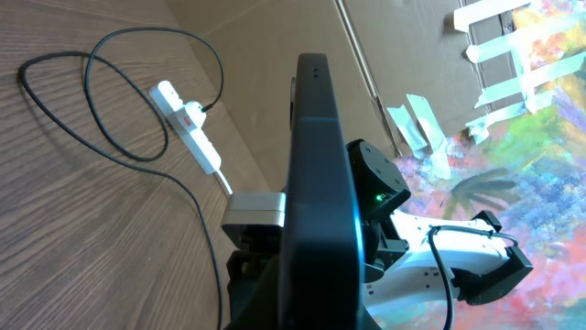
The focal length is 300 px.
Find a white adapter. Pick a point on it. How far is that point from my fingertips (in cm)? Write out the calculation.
Where the fingertips would meet: pixel (290, 271), depth ≈ 9.5 cm
White adapter: pixel (186, 115), depth ≈ 56.6 cm
Ahead = object depth − fingertip depth = 56.6 − 9.5 = 47.1 cm
Right of the fingertips ≈ -20.4 cm
Down from the fingertips ≈ -12.8 cm
Total distance = √(ahead² + right² + down²) = √(47.1² + (-20.4)² + (-12.8)²) = 52.9 cm
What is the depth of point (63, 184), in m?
0.320
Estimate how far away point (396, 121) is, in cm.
94.5
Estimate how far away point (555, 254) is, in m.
1.105
